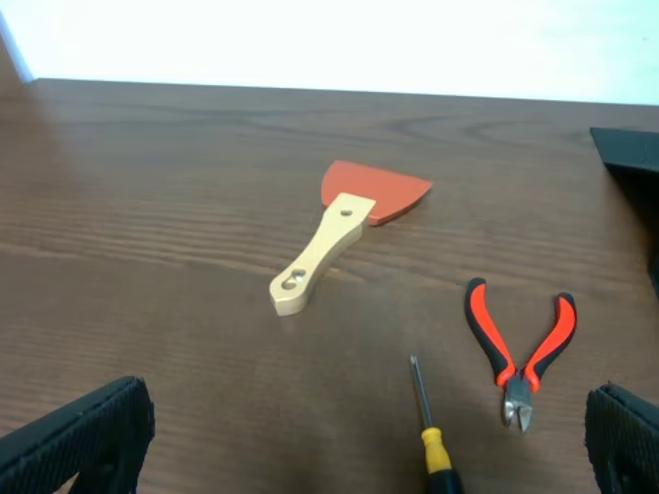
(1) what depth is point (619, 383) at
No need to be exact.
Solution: I'd estimate 25 cm.
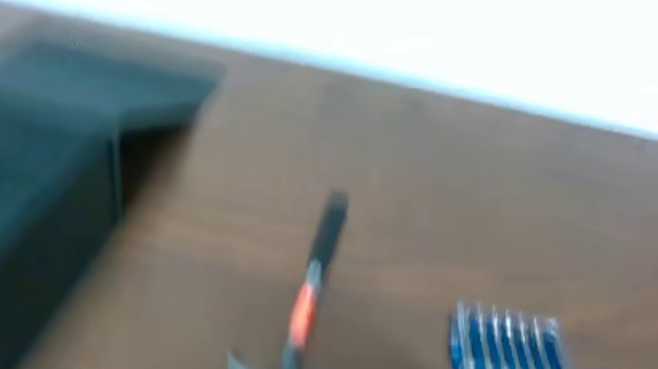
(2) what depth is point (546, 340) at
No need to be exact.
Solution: I'd estimate 32 cm.
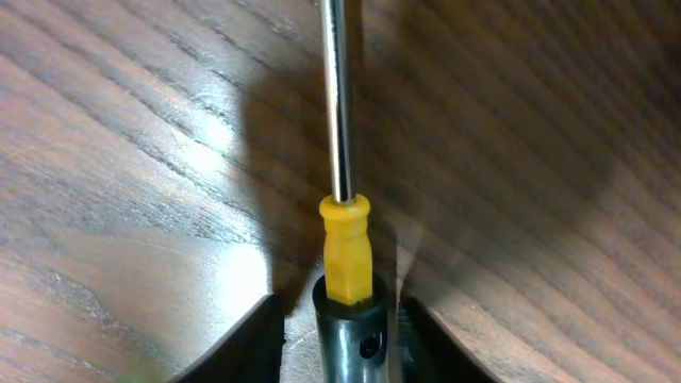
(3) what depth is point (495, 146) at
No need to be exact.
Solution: I'd estimate 8 cm.
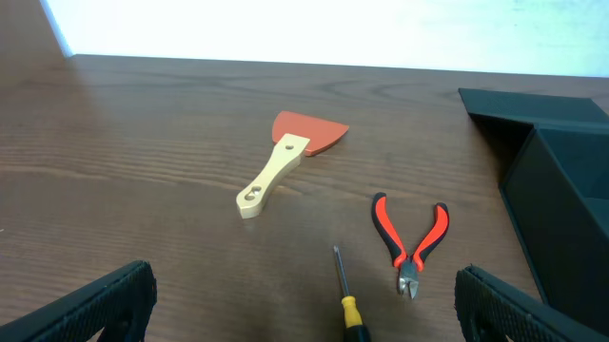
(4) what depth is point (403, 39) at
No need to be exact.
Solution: I'd estimate 55 cm.
